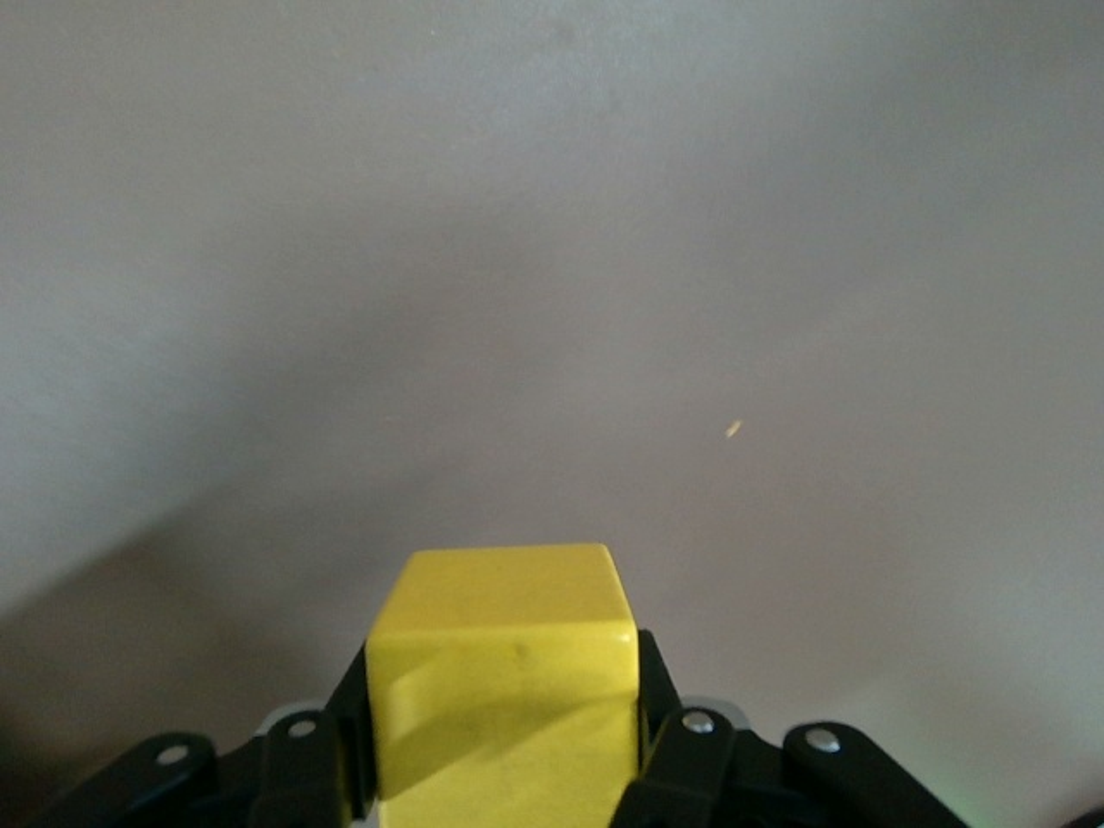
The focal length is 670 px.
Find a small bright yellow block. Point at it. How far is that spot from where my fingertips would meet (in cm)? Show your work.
Where the fingertips would meet: pixel (512, 659), depth ≈ 16.4 cm
Small bright yellow block: pixel (504, 682), depth ≈ 11.7 cm
Ahead = object depth − fingertip depth = 11.7 − 16.4 = -4.7 cm
Right of the fingertips ≈ 0.2 cm
Down from the fingertips ≈ -1.3 cm
Distance = √(ahead² + right² + down²) = √((-4.7)² + 0.2² + (-1.3)²) = 4.9 cm
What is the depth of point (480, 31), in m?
0.265
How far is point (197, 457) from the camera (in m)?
0.314
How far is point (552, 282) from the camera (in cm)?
30.5
